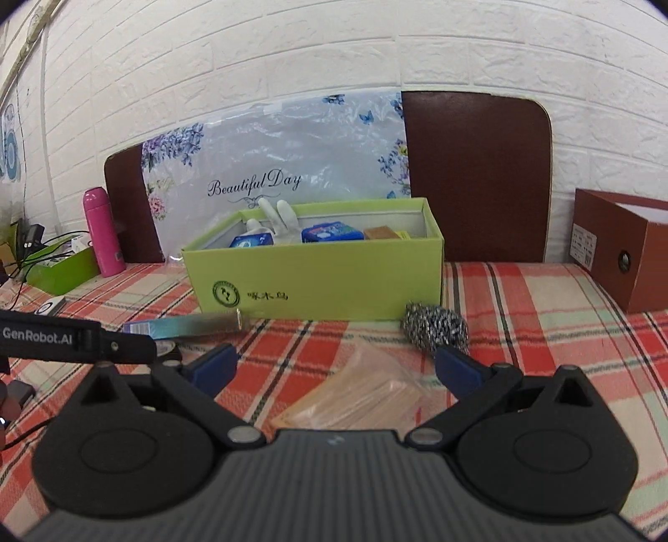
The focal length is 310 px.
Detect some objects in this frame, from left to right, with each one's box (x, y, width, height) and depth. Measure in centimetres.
pink thermos bottle: [83, 187, 43, 90], 49.4 cm
brown wooden chair: [105, 91, 447, 171], 36.5 cm
clear plastic bag: [163, 251, 23, 24], 55.1 cm
green shoe box: [182, 198, 262, 123], 29.2 cm
blue soap package: [230, 233, 44, 15], 39.8 cm
white glove: [246, 198, 56, 47], 44.0 cm
clear plastic bag: [271, 341, 157, 96], 21.2 cm
blue soap package: [302, 221, 62, 22], 33.6 cm

